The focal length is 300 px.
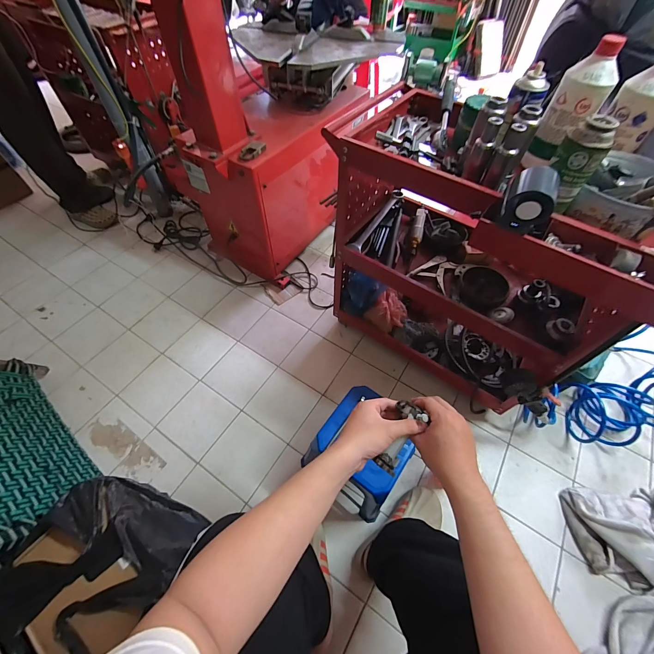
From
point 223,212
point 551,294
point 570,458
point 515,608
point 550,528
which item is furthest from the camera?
point 223,212

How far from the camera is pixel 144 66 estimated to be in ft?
4.360

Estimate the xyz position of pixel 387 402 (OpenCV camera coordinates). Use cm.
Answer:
(10.5, 12.9, 52.1)

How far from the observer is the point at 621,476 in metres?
0.998

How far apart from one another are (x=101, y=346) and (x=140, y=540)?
86.5 centimetres

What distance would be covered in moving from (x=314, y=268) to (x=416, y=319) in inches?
21.46

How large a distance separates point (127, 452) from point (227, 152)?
103.2 cm

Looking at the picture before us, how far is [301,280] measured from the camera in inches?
55.47

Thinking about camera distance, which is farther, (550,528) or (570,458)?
(570,458)

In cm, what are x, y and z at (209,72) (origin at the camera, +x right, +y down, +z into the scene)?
(-32.5, -70.7, 83.9)

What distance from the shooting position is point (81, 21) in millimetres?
1071

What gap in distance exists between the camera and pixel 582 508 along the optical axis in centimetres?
89.1

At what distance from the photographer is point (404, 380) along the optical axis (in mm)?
1137

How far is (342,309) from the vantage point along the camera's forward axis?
115.3 cm

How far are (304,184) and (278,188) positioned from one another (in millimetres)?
267

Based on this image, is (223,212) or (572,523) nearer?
(572,523)

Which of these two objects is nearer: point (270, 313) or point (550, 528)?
point (550, 528)

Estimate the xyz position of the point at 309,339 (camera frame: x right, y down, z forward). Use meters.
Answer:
(-0.070, 0.050, 1.227)

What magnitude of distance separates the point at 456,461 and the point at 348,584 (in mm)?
654

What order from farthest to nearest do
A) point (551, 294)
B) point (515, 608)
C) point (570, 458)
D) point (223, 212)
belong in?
point (223, 212)
point (570, 458)
point (551, 294)
point (515, 608)

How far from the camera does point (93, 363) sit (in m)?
1.163

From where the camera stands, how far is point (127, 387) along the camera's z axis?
3.607 ft

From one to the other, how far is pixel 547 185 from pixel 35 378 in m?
1.522
